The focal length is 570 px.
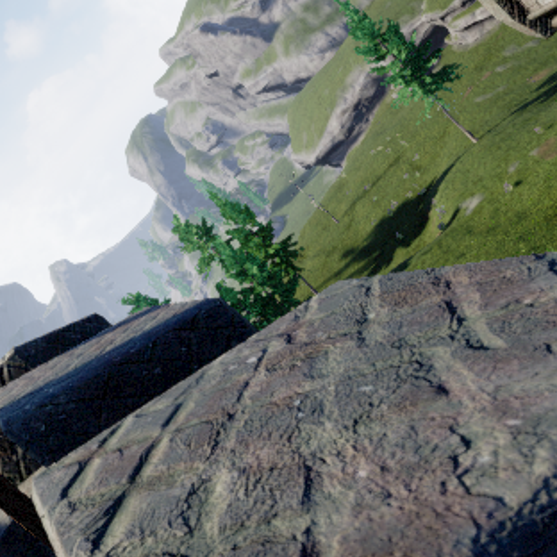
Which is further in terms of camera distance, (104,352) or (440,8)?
(440,8)

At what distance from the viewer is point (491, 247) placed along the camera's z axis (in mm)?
34361

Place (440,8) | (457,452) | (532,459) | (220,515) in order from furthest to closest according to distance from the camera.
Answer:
(440,8) → (220,515) → (457,452) → (532,459)

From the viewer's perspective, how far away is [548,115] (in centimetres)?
4097

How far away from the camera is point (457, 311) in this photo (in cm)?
146

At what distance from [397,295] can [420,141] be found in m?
59.1

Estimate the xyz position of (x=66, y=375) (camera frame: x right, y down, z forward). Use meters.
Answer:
(-1.17, 0.52, 3.09)

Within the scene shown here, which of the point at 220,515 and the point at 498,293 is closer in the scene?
the point at 220,515

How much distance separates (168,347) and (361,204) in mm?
56682

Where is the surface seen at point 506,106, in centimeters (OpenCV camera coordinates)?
(1813, -1446, 4912)

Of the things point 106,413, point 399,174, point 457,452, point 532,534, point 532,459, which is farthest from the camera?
point 399,174

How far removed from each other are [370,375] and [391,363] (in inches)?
2.2

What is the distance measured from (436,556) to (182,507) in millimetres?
520

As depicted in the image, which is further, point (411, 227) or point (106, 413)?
point (411, 227)

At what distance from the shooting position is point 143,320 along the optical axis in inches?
148

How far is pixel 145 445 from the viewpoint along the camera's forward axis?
153 centimetres

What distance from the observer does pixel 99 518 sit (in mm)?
1237

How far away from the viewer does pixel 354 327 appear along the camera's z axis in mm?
1679

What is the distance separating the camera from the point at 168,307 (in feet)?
12.4

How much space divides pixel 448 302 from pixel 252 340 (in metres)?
0.73

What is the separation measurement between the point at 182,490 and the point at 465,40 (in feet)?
238

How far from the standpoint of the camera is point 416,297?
5.54 feet

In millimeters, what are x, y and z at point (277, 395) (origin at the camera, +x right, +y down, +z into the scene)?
(-17, 266, 1452)
